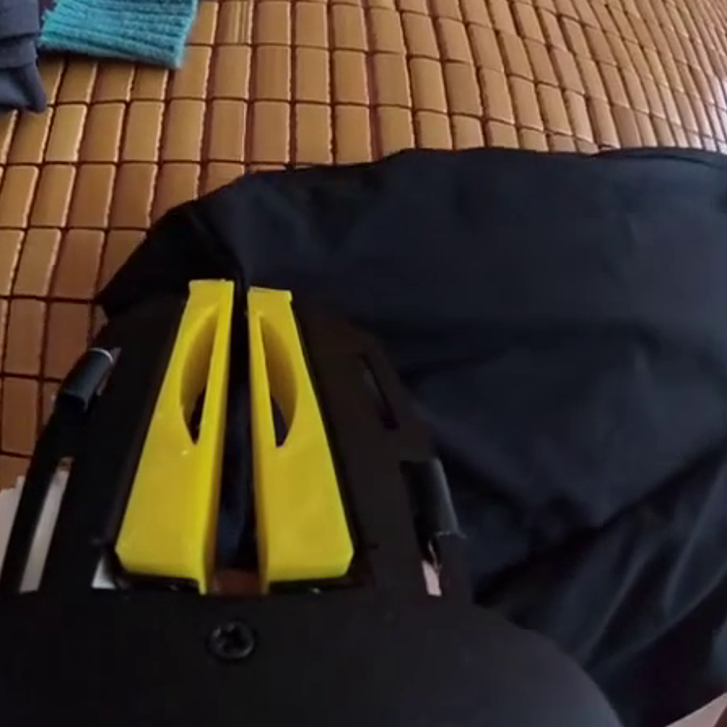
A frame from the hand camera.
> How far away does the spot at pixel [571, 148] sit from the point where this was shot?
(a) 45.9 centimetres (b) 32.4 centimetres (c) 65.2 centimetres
b
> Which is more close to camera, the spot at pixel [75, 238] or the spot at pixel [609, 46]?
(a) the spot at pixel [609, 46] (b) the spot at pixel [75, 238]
b
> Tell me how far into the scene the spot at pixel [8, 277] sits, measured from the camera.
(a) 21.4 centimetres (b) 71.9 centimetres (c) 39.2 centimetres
a
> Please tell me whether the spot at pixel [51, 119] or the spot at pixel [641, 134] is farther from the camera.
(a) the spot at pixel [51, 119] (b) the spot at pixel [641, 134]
b
